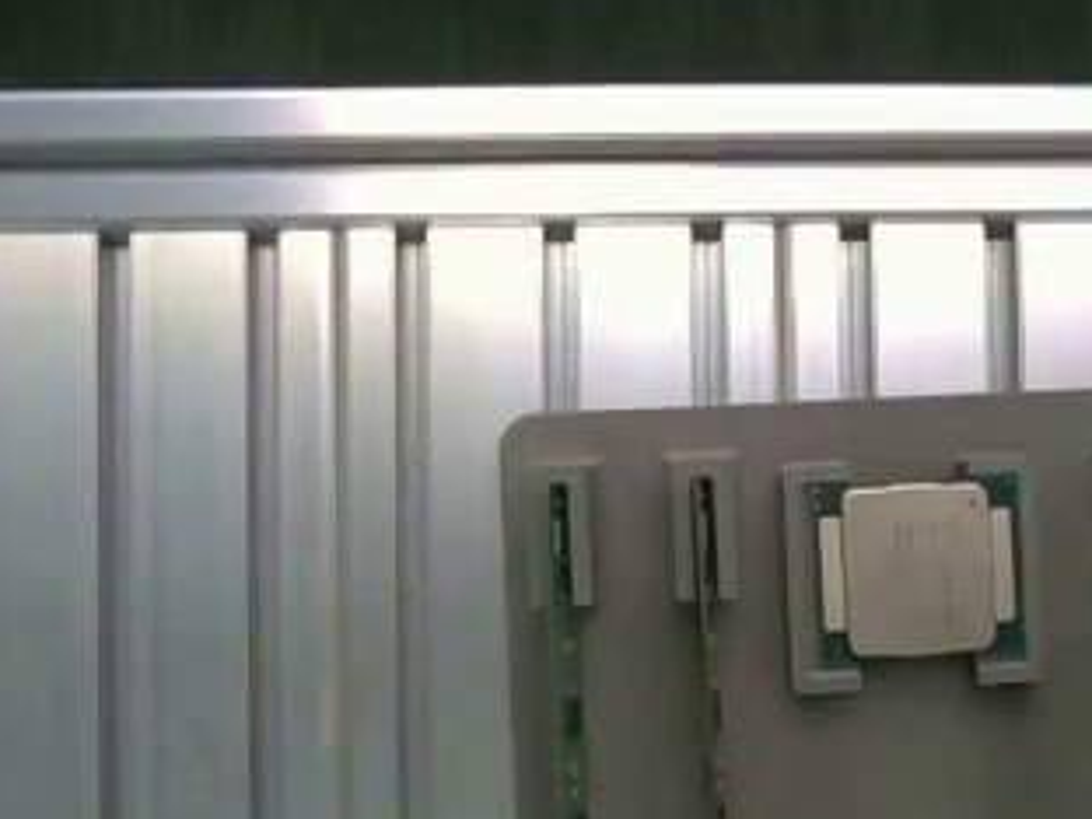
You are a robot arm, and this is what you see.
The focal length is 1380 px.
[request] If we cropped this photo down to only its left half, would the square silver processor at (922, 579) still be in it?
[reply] no
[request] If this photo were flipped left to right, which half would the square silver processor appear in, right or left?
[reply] left
